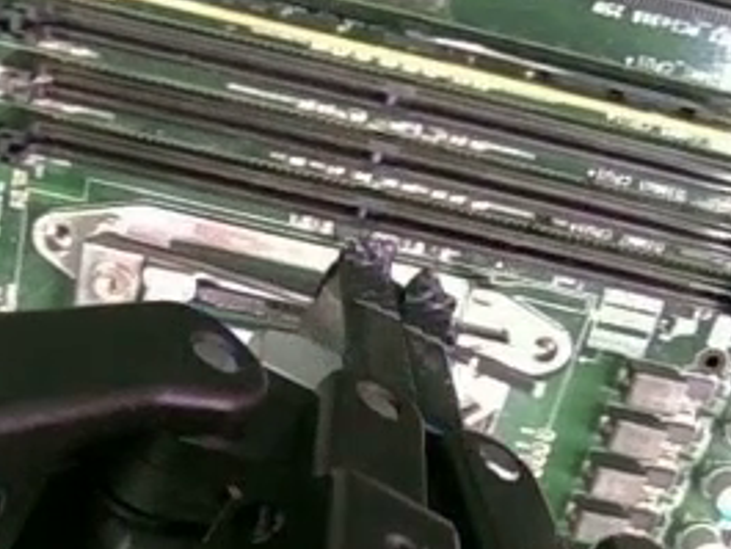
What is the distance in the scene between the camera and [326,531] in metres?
0.09

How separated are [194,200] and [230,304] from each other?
0.066 feet

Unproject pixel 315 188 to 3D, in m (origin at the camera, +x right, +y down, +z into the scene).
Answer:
(-0.009, -0.015, 0.197)

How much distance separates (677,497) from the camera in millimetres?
223

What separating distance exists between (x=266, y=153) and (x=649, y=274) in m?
0.07

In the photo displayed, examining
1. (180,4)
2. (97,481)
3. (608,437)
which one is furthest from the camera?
(608,437)

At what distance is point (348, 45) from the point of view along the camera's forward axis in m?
0.19

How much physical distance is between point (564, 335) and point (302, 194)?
57mm

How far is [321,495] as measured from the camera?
0.09 meters

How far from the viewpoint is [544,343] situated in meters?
0.21

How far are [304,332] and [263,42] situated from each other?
0.06 m

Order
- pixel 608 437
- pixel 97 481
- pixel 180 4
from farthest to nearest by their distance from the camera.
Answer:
pixel 608 437, pixel 180 4, pixel 97 481

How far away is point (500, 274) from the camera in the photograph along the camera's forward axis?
0.21m

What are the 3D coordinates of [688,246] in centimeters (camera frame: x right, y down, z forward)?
(5.7, -0.4, 20.1)

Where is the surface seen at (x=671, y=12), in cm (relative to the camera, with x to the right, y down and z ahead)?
(5.0, -4.2, 18.9)

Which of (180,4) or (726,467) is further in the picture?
(726,467)

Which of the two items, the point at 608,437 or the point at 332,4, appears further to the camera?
the point at 608,437

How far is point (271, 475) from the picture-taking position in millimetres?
108

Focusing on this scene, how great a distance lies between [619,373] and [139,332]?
12.9 centimetres

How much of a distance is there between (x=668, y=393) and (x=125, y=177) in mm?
108

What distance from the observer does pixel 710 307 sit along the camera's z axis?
8.02 inches

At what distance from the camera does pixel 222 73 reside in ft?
0.62
